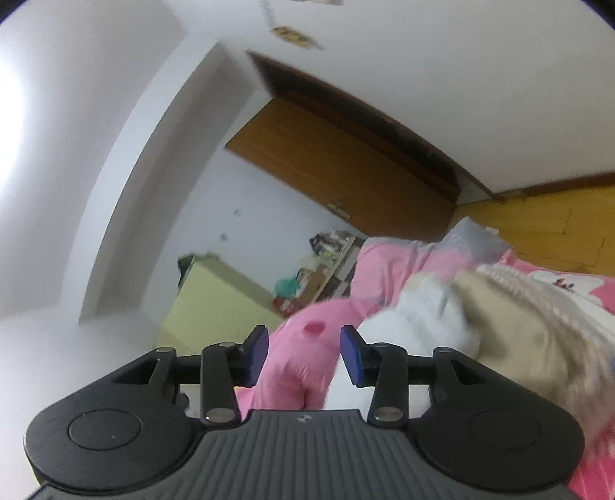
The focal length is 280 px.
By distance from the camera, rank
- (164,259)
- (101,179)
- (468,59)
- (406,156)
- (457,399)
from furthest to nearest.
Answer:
1. (164,259)
2. (406,156)
3. (101,179)
4. (468,59)
5. (457,399)

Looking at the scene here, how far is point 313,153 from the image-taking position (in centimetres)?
218.4

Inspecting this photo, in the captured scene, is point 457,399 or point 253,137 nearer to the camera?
point 457,399

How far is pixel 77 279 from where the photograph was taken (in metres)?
1.909

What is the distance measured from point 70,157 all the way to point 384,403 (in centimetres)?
235.2

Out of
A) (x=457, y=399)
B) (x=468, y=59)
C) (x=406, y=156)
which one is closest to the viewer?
(x=457, y=399)

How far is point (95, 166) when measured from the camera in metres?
1.734

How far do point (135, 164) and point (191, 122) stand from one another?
0.777 metres

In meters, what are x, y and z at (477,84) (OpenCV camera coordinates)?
(0.639, -0.671, 0.774)

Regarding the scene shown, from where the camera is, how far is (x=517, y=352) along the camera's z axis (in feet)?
0.487

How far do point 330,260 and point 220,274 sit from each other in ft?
2.961

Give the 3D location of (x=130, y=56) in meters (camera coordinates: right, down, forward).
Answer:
(-1.250, -1.483, 1.358)

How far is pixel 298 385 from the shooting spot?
563 mm

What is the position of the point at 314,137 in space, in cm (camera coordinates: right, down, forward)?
(7.3, -104.3, 222.0)

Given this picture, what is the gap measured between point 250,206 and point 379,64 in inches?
67.78

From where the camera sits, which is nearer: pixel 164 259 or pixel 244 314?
pixel 244 314

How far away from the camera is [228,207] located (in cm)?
253.4

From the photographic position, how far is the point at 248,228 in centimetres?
253.5

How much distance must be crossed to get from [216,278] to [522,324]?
2.217 meters

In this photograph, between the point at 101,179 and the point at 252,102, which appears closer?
the point at 101,179

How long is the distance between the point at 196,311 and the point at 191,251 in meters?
0.673

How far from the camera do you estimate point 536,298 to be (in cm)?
16.1

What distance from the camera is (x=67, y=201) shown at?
5.365 ft
